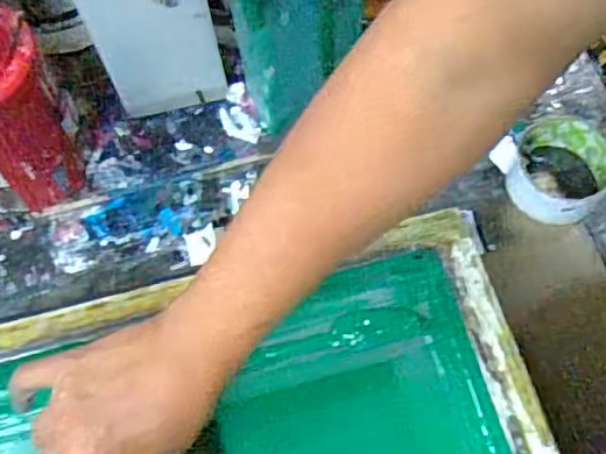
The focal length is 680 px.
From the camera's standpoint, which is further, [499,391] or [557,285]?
[557,285]

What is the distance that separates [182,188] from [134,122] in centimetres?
8.1

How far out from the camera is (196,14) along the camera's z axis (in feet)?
1.725

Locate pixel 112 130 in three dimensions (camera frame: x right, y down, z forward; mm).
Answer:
(-175, -89, 622)

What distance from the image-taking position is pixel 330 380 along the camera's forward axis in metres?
0.539

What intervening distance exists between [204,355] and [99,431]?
2.78 inches

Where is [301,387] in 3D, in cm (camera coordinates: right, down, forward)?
(-0.1, 12.4, 53.6)

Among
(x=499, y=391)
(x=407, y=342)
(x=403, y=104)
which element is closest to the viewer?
(x=403, y=104)

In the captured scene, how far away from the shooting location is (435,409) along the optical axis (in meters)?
0.535

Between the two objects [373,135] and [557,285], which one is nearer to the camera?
[373,135]

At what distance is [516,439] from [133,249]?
0.342m

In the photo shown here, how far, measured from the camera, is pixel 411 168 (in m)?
0.346

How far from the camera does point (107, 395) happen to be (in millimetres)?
393

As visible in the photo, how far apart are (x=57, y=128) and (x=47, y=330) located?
16.4 centimetres

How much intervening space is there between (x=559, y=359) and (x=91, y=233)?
16.29 inches

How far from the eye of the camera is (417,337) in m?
0.546

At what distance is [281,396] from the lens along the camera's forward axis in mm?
533

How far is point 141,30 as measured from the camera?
53.2 cm

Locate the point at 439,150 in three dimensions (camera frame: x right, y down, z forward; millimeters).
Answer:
(70, -39, 340)

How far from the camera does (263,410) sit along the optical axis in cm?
53.0

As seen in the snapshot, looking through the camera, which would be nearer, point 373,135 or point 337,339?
point 373,135

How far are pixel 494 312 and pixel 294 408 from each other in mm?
170

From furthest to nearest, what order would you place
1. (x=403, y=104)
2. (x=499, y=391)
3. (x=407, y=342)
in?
1. (x=407, y=342)
2. (x=499, y=391)
3. (x=403, y=104)
